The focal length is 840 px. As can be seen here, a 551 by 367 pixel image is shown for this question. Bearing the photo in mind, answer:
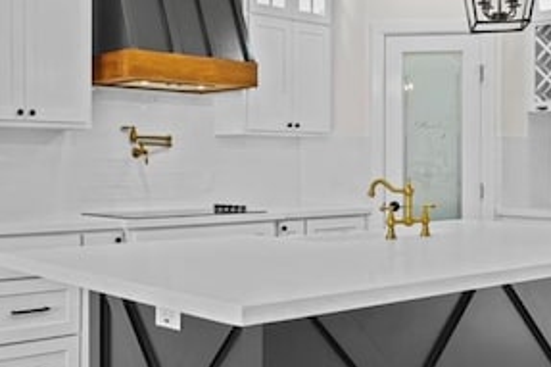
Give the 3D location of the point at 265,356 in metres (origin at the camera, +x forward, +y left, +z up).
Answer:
(2.15, 0.02, -0.44)

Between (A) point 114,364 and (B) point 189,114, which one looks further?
(B) point 189,114

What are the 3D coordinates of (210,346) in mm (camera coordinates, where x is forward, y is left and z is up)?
(2299, 179, -446)

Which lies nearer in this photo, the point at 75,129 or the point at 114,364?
the point at 114,364

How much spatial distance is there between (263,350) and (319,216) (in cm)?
326

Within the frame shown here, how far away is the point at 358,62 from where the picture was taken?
595 cm

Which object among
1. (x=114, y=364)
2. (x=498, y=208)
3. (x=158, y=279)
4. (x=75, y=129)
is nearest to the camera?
(x=158, y=279)

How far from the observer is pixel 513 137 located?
232 inches

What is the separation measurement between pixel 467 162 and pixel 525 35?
96cm

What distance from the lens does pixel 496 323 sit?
286 centimetres

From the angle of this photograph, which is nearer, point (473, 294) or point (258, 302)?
point (258, 302)

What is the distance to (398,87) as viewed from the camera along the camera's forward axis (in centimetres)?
596

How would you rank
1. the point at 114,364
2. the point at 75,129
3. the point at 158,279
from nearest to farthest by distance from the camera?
1. the point at 158,279
2. the point at 114,364
3. the point at 75,129

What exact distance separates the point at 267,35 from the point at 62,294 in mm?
2326

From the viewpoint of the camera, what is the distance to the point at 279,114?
5.64 metres

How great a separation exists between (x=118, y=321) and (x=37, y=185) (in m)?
2.20

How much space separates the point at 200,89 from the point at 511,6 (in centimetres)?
247

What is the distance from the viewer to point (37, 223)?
13.5 feet

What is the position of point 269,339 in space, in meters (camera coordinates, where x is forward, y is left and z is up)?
(2.16, 0.02, -0.40)

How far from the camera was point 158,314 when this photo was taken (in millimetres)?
2414

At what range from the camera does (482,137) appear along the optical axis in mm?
5914

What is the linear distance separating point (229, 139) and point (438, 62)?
63.4 inches

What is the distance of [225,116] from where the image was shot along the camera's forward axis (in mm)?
5470
